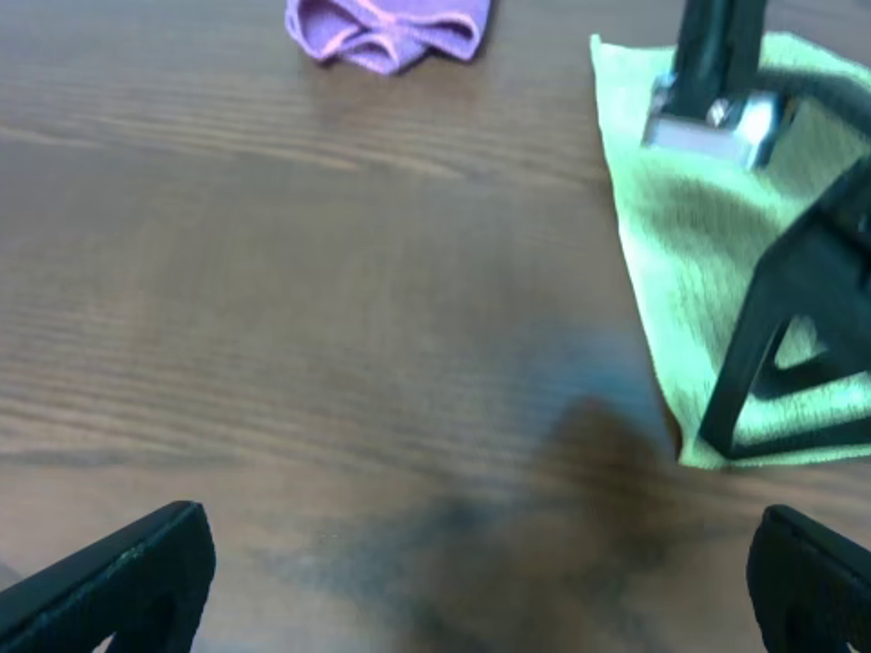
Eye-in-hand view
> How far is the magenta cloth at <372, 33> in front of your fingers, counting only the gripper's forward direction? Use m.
0.353 m
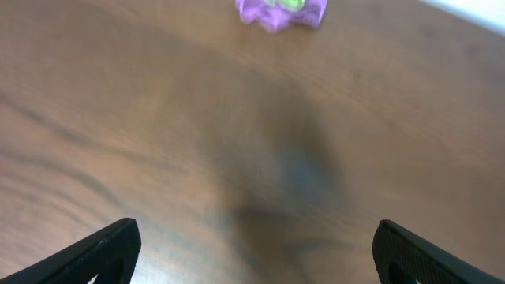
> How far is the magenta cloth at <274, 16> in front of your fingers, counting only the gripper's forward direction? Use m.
0.381 m
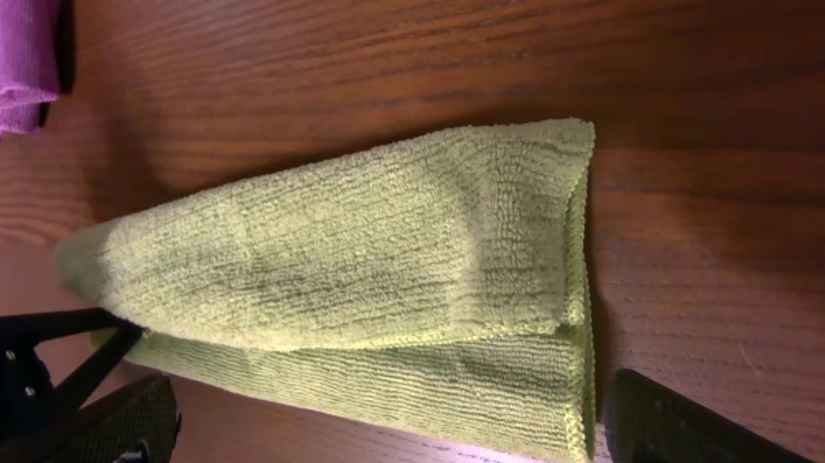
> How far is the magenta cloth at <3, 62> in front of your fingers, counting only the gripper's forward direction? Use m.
0.249 m
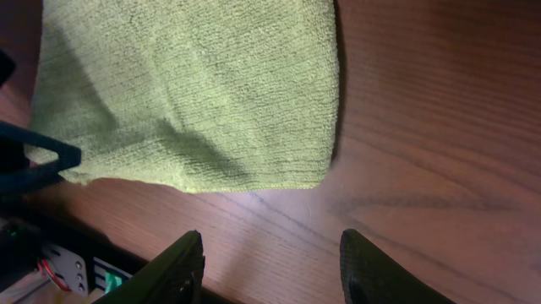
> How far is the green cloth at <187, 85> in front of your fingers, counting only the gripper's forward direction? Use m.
0.143 m
